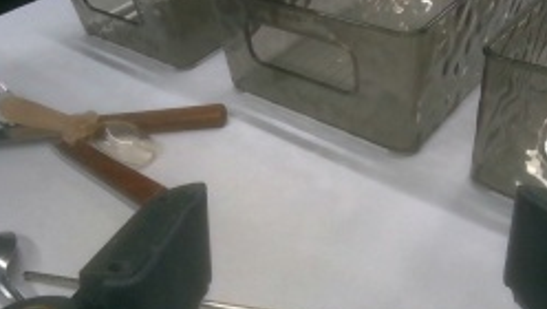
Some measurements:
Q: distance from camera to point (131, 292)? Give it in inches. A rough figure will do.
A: 3
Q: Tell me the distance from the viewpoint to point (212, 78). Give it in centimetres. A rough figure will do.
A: 37
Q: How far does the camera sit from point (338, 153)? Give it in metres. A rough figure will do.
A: 0.28
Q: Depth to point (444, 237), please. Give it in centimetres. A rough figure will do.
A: 22
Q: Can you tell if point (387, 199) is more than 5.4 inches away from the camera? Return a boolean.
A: true
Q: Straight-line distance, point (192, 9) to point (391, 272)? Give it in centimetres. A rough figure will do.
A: 25
